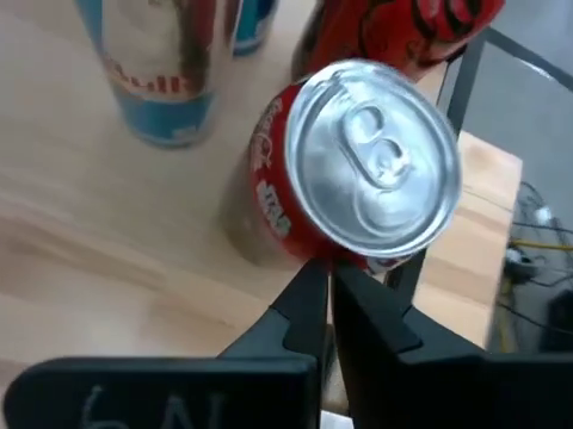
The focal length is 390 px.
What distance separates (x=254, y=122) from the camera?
0.228 meters

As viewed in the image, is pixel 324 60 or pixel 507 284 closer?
pixel 324 60

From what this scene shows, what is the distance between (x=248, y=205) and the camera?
8.71 inches

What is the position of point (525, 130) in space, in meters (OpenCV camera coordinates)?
(0.956, -0.336, 1.505)

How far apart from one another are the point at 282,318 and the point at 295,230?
0.044 meters

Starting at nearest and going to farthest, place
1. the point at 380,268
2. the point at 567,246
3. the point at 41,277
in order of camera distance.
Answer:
1. the point at 380,268
2. the point at 41,277
3. the point at 567,246

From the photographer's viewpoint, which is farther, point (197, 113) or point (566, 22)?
point (566, 22)

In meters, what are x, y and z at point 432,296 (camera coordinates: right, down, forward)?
(0.148, 0.082, 0.387)

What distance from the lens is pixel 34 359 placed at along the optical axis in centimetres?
31.3

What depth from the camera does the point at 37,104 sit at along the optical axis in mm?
202

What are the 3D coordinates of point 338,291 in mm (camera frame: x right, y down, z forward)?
(12, 18, 90)

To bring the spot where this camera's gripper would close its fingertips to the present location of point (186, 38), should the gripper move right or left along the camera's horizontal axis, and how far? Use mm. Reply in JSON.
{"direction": "left", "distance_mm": 43}

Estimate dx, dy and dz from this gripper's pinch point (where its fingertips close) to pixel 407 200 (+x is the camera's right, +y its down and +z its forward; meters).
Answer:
(0.021, -0.021, 0.003)

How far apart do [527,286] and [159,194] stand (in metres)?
1.430

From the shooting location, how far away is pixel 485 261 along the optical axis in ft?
1.373

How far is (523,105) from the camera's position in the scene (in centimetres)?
151.9

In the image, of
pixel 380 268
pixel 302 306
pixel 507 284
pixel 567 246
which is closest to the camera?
pixel 302 306

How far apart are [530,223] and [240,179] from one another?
1546 mm

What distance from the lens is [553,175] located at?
1505 mm

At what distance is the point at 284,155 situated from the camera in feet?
0.361

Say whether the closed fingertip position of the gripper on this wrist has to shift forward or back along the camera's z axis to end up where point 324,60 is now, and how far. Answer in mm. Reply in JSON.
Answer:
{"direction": "forward", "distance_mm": 79}

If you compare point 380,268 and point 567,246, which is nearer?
point 380,268

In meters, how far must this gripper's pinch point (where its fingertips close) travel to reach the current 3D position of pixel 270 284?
0.114

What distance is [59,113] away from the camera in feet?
0.670

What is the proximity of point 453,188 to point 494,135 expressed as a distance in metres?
1.574

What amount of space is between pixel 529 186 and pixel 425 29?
5.242ft

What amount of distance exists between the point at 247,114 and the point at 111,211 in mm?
92
